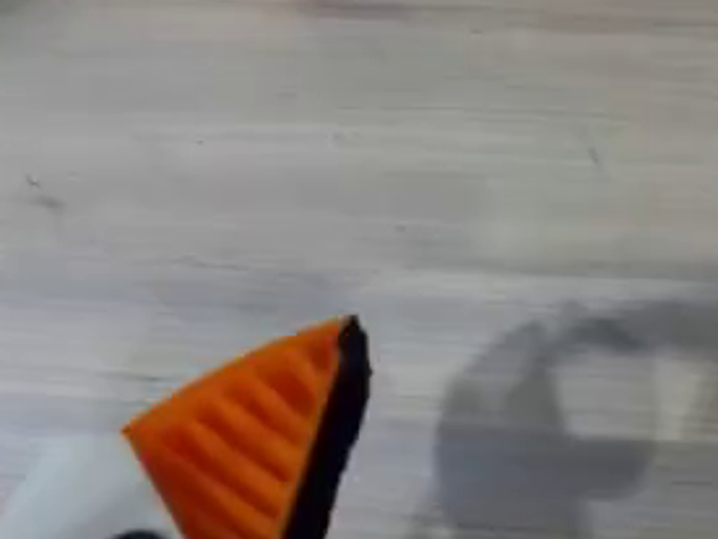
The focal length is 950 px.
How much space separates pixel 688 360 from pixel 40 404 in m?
0.239

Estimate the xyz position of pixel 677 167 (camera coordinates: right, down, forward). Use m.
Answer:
(0.113, -0.037, 0.327)

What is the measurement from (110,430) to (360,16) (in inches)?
7.00

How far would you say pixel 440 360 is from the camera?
0.345m

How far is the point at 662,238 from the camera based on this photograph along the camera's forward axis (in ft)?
1.074

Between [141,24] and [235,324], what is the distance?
0.117 meters

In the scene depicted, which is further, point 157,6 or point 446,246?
point 157,6

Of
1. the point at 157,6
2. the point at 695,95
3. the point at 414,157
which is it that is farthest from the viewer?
the point at 157,6

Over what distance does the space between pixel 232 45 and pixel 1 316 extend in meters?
0.132

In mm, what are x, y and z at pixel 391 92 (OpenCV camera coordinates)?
(13, -65, 356)

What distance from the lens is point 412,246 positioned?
0.350 meters

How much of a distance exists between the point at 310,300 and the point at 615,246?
0.113 metres

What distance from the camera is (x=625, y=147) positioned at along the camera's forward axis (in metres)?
0.333

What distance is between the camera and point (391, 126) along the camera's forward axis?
355 millimetres

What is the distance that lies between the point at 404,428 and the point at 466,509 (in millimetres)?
37

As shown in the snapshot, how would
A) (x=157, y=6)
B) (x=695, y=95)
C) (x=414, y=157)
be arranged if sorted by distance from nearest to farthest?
(x=695, y=95), (x=414, y=157), (x=157, y=6)

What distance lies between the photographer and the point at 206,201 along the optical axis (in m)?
0.371

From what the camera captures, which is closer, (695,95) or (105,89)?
(695,95)

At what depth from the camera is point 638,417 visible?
32.6 centimetres

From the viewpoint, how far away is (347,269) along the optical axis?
1.167 feet

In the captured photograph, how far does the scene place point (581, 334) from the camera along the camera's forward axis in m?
0.333

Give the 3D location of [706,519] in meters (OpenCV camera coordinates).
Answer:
(0.121, 0.088, 0.317)

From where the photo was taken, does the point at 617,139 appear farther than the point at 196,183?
No
